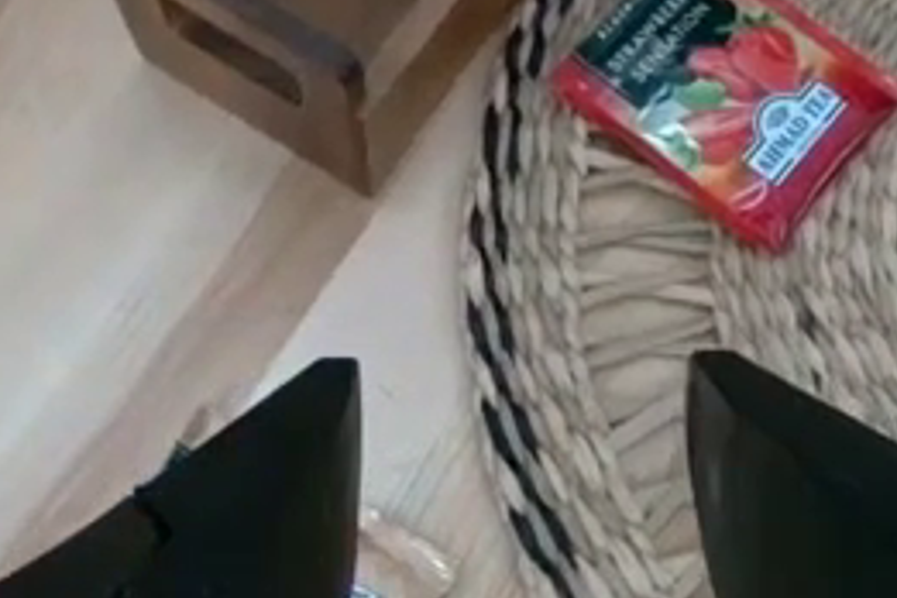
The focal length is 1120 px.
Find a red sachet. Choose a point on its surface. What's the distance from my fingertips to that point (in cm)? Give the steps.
Where the fingertips would meet: at (533, 414), depth ≈ 11.0 cm
Red sachet: at (709, 73), depth ≈ 30.6 cm
Forward = object depth - fingertip depth = 30.6 - 11.0 = 19.6 cm
Right of the fingertips ≈ 6.7 cm
Down from the fingertips ≈ -5.9 cm
Total distance = √(forward² + right² + down²) = √(19.6² + 6.7² + (-5.9)²) = 21.5 cm
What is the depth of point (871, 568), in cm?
7.0
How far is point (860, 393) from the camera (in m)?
0.286
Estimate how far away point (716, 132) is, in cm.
30.0
